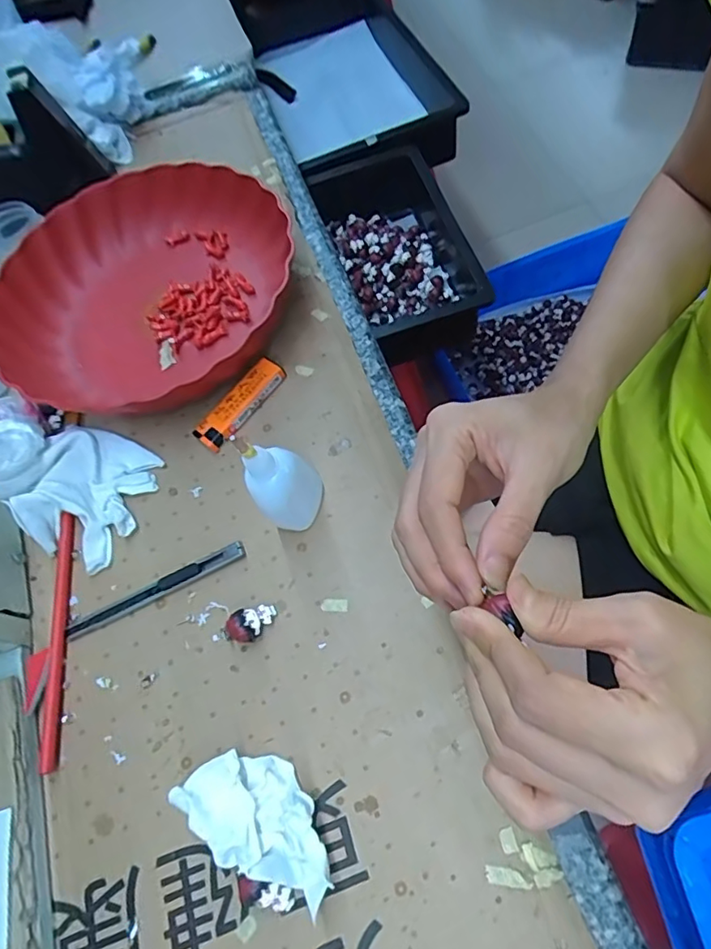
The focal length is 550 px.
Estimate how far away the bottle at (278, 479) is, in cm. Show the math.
Endpoints: (233, 440), (318, 516)
Physical size ≈ 7.0 cm
Size in the image = √((318 − 233)² + (516 − 440)²) = 114 px
Distance from the camera = focal length × physical size / size in the image = 550 × 7.0 / 114 = 33.8 cm
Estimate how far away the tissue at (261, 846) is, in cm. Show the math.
Endpoints: (200, 766), (315, 921)
Physical size ≈ 10.4 cm
Size in the image = √((315 − 200)² + (921 − 766)²) = 193 px
Distance from the camera = focal length × physical size / size in the image = 550 × 10.4 / 193 = 29.6 cm
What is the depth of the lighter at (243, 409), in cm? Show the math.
Endpoints: (278, 364), (203, 445)
Physical size ≈ 8.2 cm
Size in the image = √((278 − 203)² + (445 − 364)²) = 110 px
Distance from the camera = focal length × physical size / size in the image = 550 × 8.2 / 110 = 41.0 cm
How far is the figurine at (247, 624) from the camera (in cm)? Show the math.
Endpoints: (224, 626), (276, 617)
Physical size ≈ 3.3 cm
Size in the image = √((276 − 224)² + (626 − 617)²) = 53 px
Distance from the camera = focal length × physical size / size in the image = 550 × 3.3 / 53 = 34.2 cm
